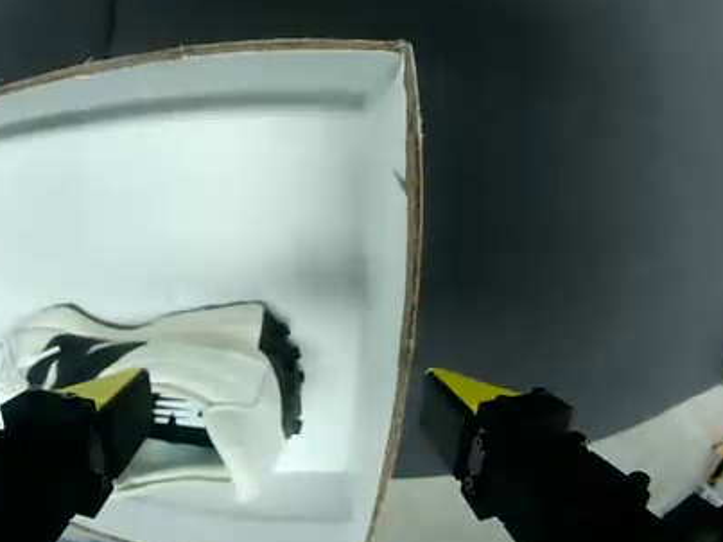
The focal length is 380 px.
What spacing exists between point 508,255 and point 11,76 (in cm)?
41.2

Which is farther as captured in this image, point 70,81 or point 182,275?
point 182,275

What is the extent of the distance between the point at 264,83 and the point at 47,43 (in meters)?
0.194

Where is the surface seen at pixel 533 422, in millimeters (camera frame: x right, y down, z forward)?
(40, 35, 75)

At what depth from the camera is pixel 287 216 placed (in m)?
0.231

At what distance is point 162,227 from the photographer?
0.728ft

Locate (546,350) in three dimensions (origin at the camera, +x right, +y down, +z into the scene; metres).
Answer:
(0.156, 0.068, 0.286)

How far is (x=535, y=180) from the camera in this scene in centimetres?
24.7

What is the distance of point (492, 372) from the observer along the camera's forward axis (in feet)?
0.929

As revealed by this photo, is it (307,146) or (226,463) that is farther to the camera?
(307,146)

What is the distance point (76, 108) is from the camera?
178 millimetres

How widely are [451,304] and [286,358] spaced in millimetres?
118

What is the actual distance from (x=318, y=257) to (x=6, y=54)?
31.1cm

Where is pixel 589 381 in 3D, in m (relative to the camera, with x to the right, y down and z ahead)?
(0.221, 0.108, 0.304)

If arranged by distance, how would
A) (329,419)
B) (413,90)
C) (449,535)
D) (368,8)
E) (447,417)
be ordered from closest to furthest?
(447,417) → (413,90) → (368,8) → (329,419) → (449,535)

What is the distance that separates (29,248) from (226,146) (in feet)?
0.604

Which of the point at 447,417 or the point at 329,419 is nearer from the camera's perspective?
the point at 447,417

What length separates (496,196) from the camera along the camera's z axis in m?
0.246

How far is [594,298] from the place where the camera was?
0.281m

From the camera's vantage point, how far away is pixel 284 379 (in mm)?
203

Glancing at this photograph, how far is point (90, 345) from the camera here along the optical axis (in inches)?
7.38

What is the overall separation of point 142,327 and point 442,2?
0.994 feet

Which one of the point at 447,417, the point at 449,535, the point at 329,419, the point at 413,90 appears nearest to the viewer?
the point at 447,417
